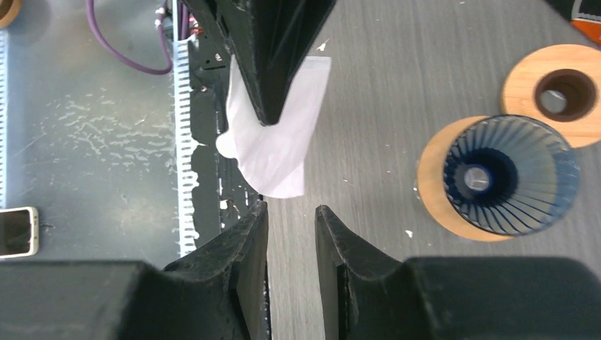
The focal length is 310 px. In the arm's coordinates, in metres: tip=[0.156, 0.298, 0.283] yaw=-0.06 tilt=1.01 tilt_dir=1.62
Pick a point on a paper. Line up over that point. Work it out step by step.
Paper: pixel (268, 148)
Going straight down, the gripper lands at: (329, 211)
Offset right in the picture ≈ -0.022 m
Offset up in the picture ≈ 0.040 m
Picture right, in the arm's axes = (cos(yaw), sin(yaw)) = (cos(-0.06), sin(-0.06)) = (0.998, -0.060)
Picture up, in the arm's axes = (-sin(yaw), cos(yaw)) = (0.060, 0.998)
Move = offset right * picture right + offset up * picture up = -0.022 * (0.998, -0.060) + 0.040 * (0.060, 0.998) = (-0.020, 0.041) m
New position = tip + move = (0.156, 0.298) + (-0.020, 0.041) = (0.136, 0.339) m
Distance to move = sqrt((-0.020)^2 + 0.041^2) = 0.046 m
Lined up before the move (within 0.02 m)? 0.046 >= 0.02, so no
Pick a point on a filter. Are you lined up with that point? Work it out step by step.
Filter: pixel (509, 170)
Going straight down, the gripper lands at: (329, 211)
Offset right in the picture ≈ 0.176 m
Offset up in the picture ≈ 0.038 m
Picture right, in the arm's axes = (cos(yaw), sin(yaw)) = (cos(-0.06), sin(-0.06)) = (0.998, -0.060)
Picture up, in the arm's axes = (-sin(yaw), cos(yaw)) = (0.060, 0.998)
Move = offset right * picture right + offset up * picture up = 0.176 * (0.998, -0.060) + 0.038 * (0.060, 0.998) = (0.178, 0.027) m
New position = tip + move = (0.156, 0.298) + (0.178, 0.027) = (0.334, 0.325) m
Distance to move = sqrt(0.178^2 + 0.027^2) = 0.180 m
Lined up (within 0.02 m)? 0.180 >= 0.02, so no
